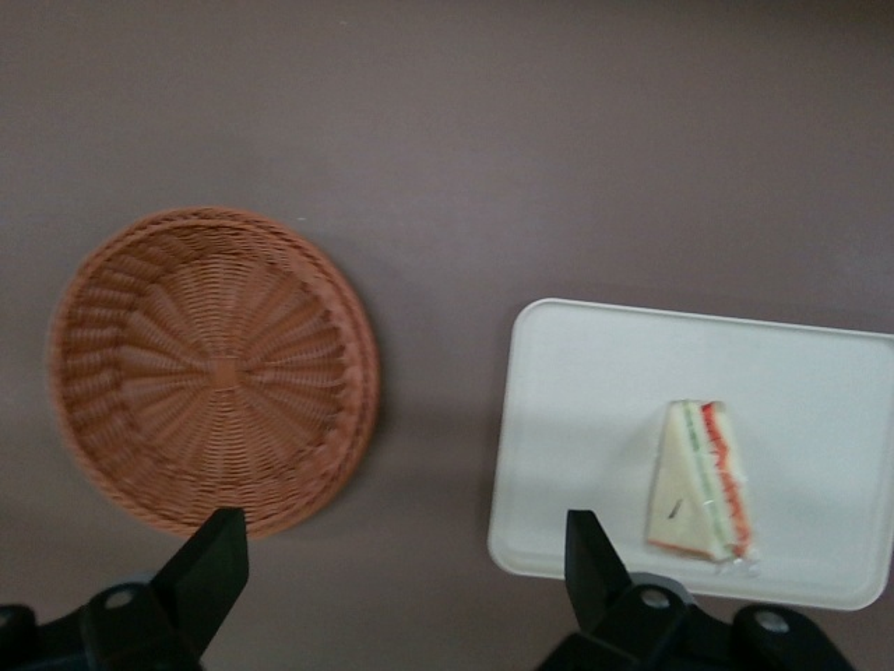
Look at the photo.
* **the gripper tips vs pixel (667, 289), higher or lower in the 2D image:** lower
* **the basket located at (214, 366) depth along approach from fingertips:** 348 mm
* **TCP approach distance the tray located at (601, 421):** 340 mm
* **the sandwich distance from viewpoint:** 458 mm
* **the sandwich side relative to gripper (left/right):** right
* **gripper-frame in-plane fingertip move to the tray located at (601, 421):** right: 157 mm, down: 79 mm
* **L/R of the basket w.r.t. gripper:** left
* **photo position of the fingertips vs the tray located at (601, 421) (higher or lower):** lower
